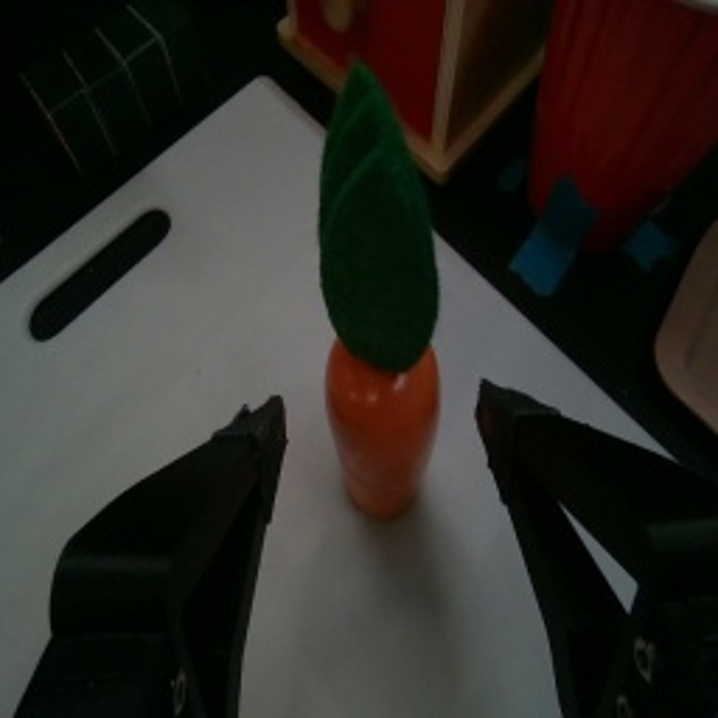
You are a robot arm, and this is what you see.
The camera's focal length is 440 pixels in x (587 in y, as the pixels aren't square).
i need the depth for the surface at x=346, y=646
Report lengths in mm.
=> 177 millimetres
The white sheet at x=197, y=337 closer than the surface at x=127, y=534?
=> No
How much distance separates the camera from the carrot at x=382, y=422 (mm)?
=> 135 millimetres
